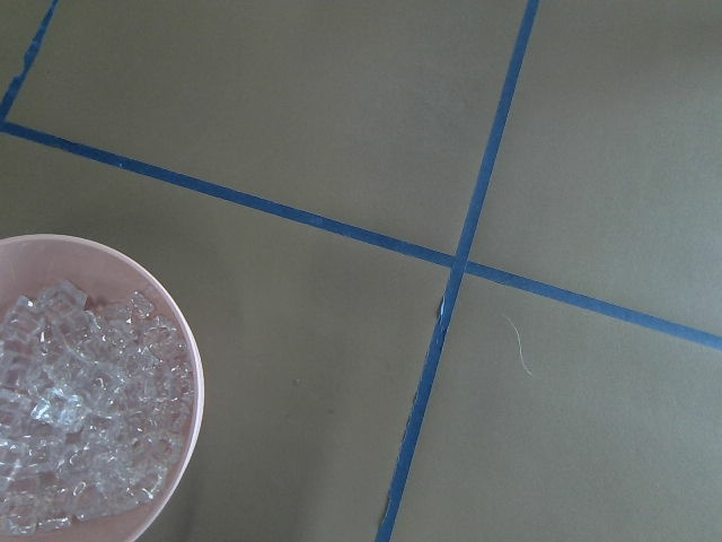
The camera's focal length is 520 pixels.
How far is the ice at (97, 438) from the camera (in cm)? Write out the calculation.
True size: about 13.9 cm
Edges: (97, 306), (97, 517)
Size in the image = 517 - 306 = 211 px
Depth = focal length * true size / size in the image = 520 * 13.9 / 211 = 34.3 cm
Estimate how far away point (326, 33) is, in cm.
45.5
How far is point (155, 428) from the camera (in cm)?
35.0
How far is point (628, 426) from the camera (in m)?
0.395
